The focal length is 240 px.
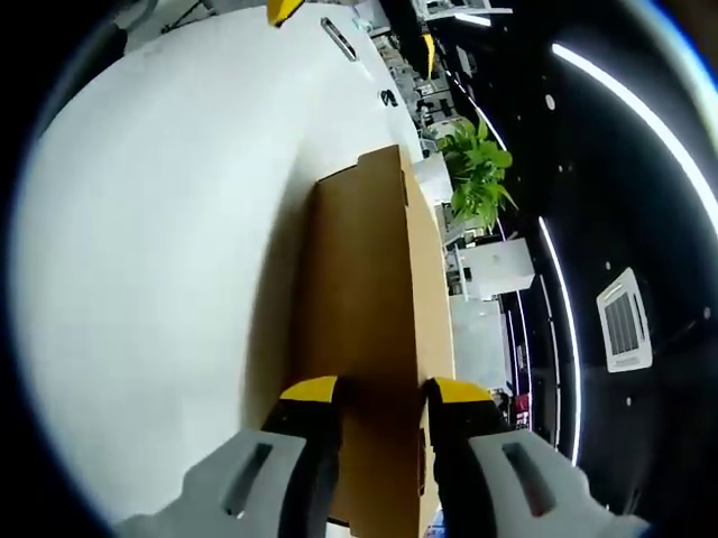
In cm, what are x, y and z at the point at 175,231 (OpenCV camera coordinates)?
(-10.7, -2.3, 9.0)

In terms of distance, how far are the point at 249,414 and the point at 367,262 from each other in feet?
0.397

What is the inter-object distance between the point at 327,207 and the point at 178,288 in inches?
5.18

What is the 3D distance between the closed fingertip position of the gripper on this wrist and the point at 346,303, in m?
0.049

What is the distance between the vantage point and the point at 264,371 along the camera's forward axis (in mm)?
131

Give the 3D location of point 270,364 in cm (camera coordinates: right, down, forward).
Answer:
(-7.0, 6.1, 13.7)

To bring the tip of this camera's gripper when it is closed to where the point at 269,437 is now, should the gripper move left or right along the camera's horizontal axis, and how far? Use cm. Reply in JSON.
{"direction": "left", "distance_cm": 4.4}

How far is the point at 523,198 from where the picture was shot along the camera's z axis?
3.857 meters

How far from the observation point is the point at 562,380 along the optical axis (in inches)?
127.23

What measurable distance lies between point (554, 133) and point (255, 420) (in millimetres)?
3856

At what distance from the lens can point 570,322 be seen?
9.491ft

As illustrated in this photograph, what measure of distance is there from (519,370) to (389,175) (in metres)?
6.105

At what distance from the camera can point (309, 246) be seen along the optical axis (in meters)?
0.181

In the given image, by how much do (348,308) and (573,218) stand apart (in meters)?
3.744

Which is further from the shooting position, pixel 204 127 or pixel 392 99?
pixel 392 99

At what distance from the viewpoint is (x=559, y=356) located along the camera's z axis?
3432 mm

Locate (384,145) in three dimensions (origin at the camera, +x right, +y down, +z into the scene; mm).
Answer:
(18, -318, 523)

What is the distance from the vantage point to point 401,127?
84.5cm

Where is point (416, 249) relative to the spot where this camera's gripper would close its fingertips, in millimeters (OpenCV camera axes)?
(14, -71, 22)

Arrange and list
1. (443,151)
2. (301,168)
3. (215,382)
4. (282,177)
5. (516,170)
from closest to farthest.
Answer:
(215,382) → (282,177) → (301,168) → (443,151) → (516,170)

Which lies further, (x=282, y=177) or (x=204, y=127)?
(x=282, y=177)

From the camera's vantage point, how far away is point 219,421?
89 millimetres

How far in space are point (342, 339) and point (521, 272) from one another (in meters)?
5.641

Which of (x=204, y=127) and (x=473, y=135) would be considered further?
(x=473, y=135)

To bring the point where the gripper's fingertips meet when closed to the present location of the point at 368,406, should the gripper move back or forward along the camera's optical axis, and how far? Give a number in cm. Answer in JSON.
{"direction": "back", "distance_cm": 2.6}

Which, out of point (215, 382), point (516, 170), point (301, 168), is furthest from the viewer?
point (516, 170)

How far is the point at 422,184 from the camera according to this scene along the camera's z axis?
2.269 ft
